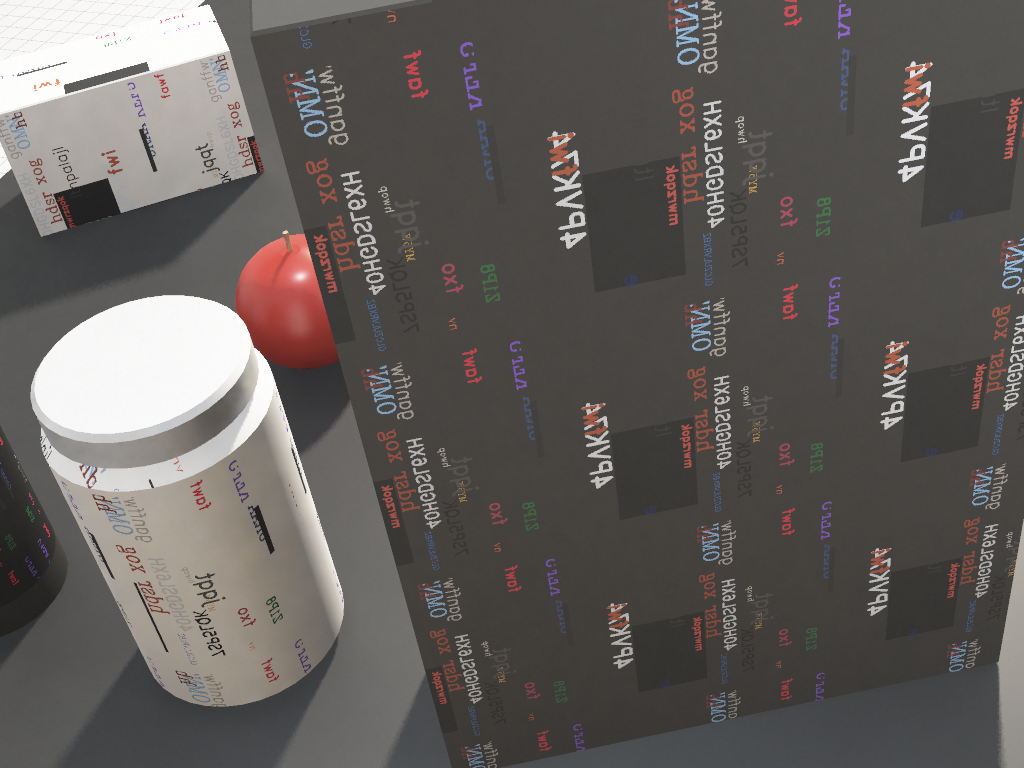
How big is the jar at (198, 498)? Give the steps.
Actual size: about 15.1 cm
Edges: (108, 309), (288, 686)
Size in pixels = sqrt((288 - 108)^2 + (686 - 309)^2) = 418 px
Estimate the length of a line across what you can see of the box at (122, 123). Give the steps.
Actual size: about 9.7 cm
Edges: (97, 35), (146, 205)
Size in pixels = sqrt((146 - 97)^2 + (205 - 35)^2) = 177 px
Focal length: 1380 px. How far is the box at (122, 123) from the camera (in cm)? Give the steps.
Distance = focal length * actual size / size in pixels = 1380 * 9.7 / 177 = 75.6 cm
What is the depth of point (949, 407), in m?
0.394
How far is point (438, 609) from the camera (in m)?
0.415
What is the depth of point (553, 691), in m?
0.450
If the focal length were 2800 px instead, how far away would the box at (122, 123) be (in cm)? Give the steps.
Distance = focal length * actual size / size in pixels = 2800 * 9.7 / 177 = 153.4 cm
